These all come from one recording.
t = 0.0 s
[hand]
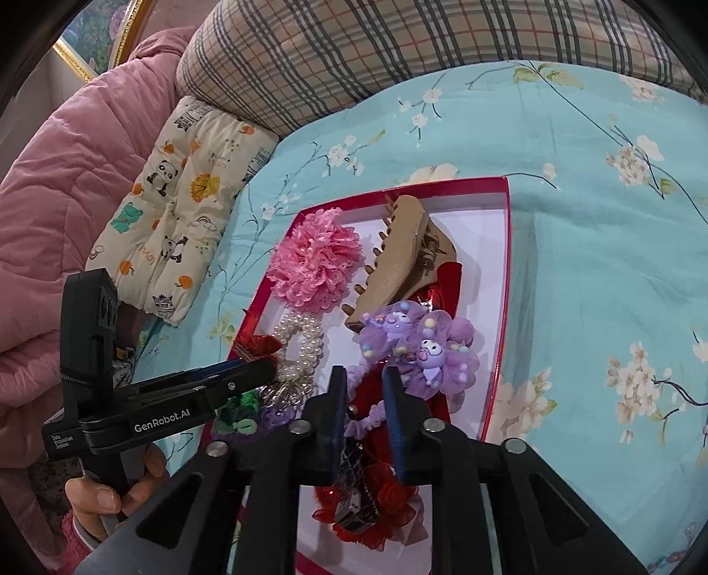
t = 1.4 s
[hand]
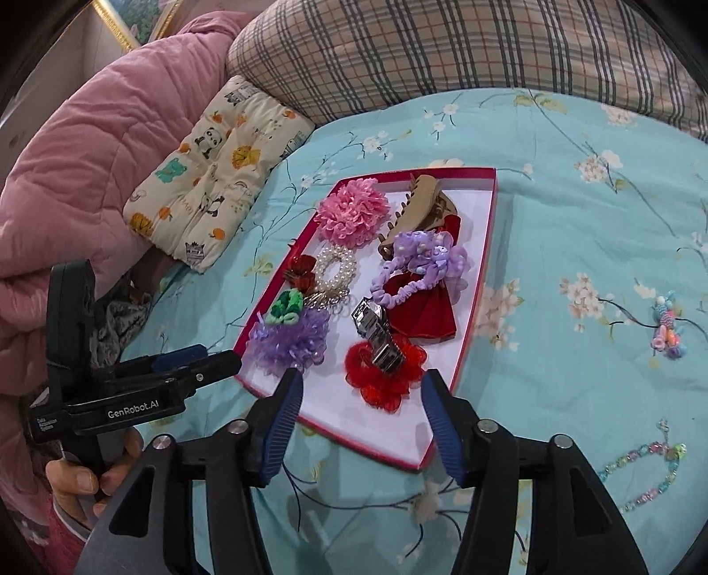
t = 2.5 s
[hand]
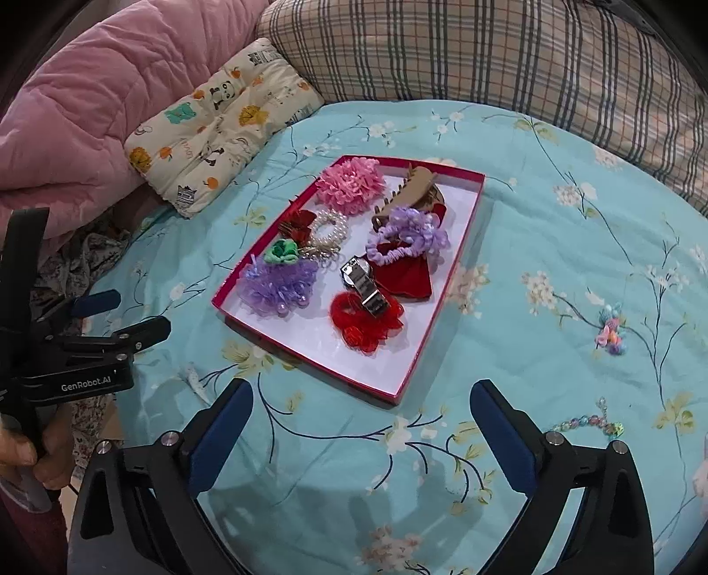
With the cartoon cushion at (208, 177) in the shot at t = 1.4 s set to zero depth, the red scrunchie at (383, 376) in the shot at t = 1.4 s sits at -28.1 centimeters.
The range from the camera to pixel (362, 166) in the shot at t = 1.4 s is 37.1 centimeters.
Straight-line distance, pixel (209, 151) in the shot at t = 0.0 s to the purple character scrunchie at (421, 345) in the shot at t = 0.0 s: 52.3 centimeters.
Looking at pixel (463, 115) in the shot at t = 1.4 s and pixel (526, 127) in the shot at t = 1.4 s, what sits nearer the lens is pixel (526, 127) in the shot at t = 1.4 s.
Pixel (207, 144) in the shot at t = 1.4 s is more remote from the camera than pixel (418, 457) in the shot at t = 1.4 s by 28.5 centimeters.
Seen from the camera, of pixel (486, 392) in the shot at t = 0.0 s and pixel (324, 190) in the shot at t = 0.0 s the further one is pixel (324, 190) in the shot at t = 0.0 s.
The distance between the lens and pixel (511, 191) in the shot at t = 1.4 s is 24.5 centimeters.
